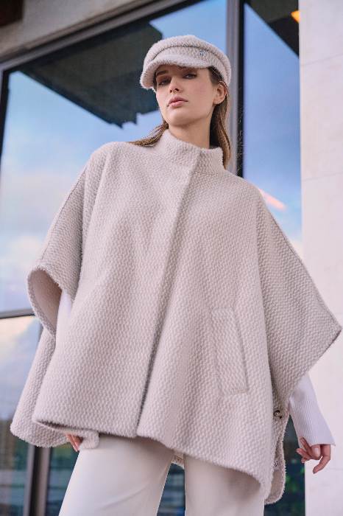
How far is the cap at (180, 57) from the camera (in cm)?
163.0
